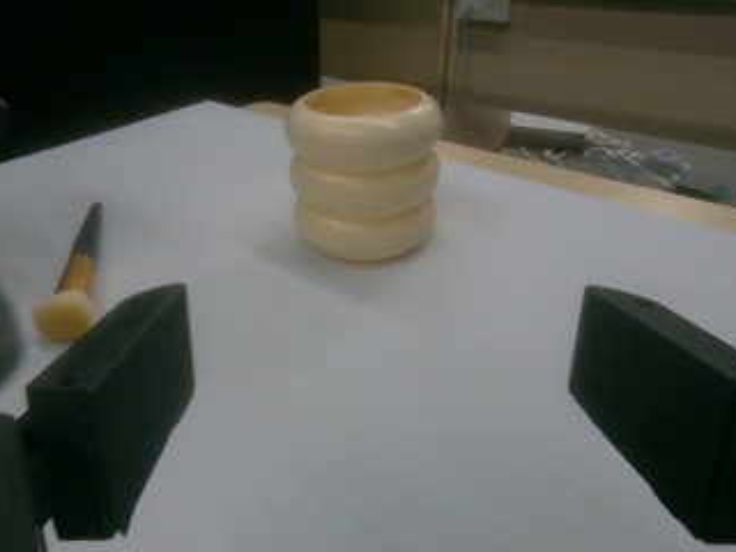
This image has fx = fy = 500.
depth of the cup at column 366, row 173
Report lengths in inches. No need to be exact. Approx. 12 inches.
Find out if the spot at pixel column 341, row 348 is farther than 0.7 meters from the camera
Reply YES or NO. NO.
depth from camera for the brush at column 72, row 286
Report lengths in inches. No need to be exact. Approx. 12 inches.
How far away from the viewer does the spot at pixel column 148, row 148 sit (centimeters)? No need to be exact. Approx. 51 centimeters.
